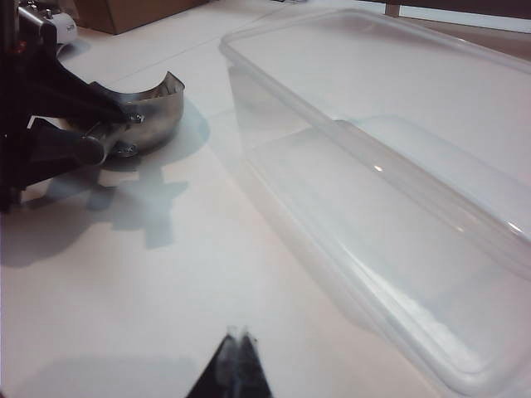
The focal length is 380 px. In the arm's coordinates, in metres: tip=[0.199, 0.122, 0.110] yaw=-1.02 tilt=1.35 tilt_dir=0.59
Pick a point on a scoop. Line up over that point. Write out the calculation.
Scoop: at (153, 115)
Going straight down, the gripper lands: below the picture
Offset right in the picture ≈ -0.101 m
Offset up in the picture ≈ 0.251 m
Picture right, in the arm's axes = (cos(yaw), sin(yaw)) = (cos(-1.02), sin(-1.02)) = (0.523, -0.852)
Picture up, in the arm's axes = (-sin(yaw), cos(yaw)) = (0.852, 0.523)
Move = offset right × picture right + offset up × picture up = -0.101 × (0.523, -0.852) + 0.251 × (0.852, 0.523) = (0.161, 0.217) m
Goal = tip + move = (0.199, 0.122) + (0.161, 0.217) = (0.360, 0.339) m
Length of the move = √(0.161² + 0.217²) = 0.270 m
Lined up before moving (within 0.02 m)? 0.270 ≥ 0.02, so no
